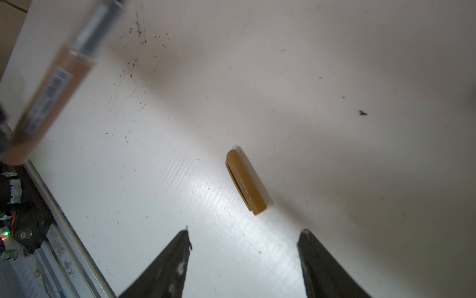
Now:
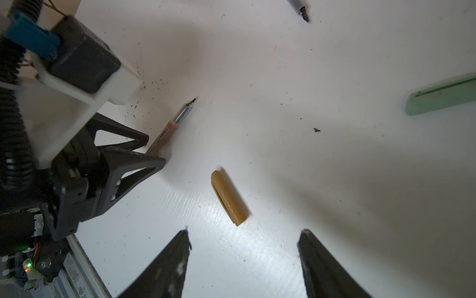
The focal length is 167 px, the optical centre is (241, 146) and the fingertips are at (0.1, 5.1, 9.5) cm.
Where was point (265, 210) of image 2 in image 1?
[289, 200]
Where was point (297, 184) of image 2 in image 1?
[331, 174]
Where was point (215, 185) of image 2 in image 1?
[231, 167]
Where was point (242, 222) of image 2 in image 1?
[261, 211]
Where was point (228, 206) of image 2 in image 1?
[246, 192]
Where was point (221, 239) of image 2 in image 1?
[233, 227]
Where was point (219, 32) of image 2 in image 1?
out of view
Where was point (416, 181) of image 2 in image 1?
out of view
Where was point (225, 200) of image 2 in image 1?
[243, 186]
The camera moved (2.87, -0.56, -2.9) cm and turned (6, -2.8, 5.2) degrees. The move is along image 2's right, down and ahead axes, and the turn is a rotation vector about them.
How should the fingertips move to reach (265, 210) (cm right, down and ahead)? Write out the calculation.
Match in image 1: (289, 200)
Lens distortion: small
Without the rotation = (289, 200) rotated by (-6, 2.8, -5.2) degrees = (306, 216)
Shift in x = 306 - 265 = 41 px
Pixels from centre = 306 - 241 = 65 px
Depth = (focal length * move right - pixels from centre * move ahead) / shift = (167 * 2.87 - 65 * (-2.9)) / 41 = (479.29 - (-188.5)) / 41 = 667.79 / 41 = 16.3 cm
Right of the camera ~ 2.3 cm
Down from the camera ~ 5.9 cm
Offset = (right, down, depth) - fingertips = (2.3, 5.9, 16.3) - (0.1, 5.1, 9.5) = (2.2, 0.8, 6.8) cm
If I closed now, would that point be between the fingertips? no
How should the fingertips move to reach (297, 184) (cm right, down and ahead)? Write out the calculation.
Match in image 1: (331, 174)
Lens distortion: small
Without the rotation = (331, 174) rotated by (-6, 2.8, -5.2) degrees = (347, 184)
Shift in x = 347 - 297 = 50 px
Pixels from centre = 347 - 241 = 106 px
Depth = (focal length * move right - pixels from centre * move ahead) / shift = (167 * 2.87 - 106 * (-2.9)) / 50 = (479.29 - (-307.4)) / 50 = 786.69 / 50 = 15.7 cm
Right of the camera ~ 5.3 cm
Down from the camera ~ 3.4 cm
Offset = (right, down, depth) - fingertips = (5.3, 3.4, 15.7) - (0.1, 5.1, 9.5) = (5.2, -1.7, 6.2) cm
If I closed now, would that point be between the fingertips? no
